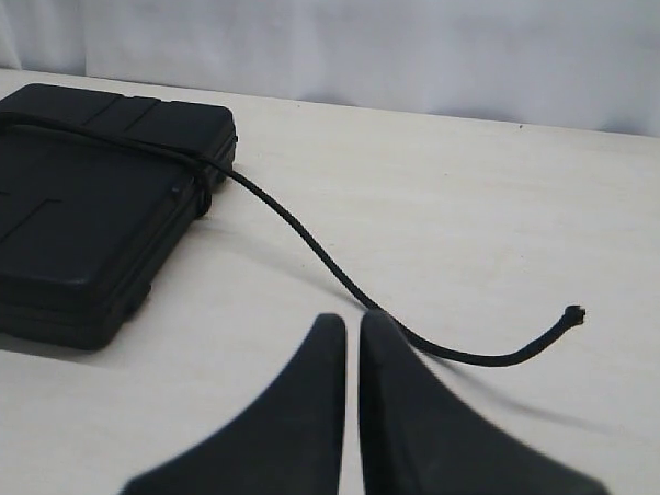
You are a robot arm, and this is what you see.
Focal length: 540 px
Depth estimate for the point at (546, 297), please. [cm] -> ~42 cm.
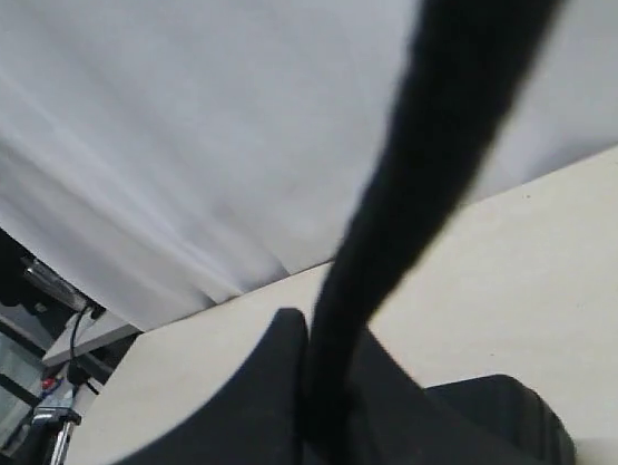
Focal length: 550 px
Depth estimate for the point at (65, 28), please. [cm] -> ~50 cm.
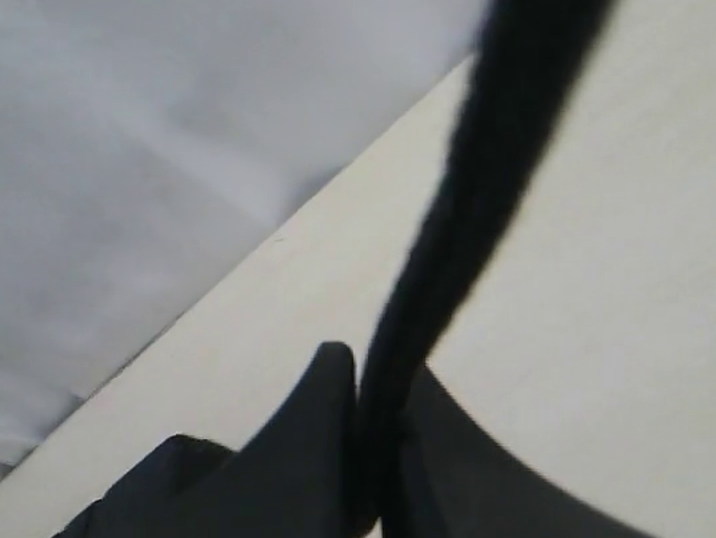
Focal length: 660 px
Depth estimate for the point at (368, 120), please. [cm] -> ~47 cm.
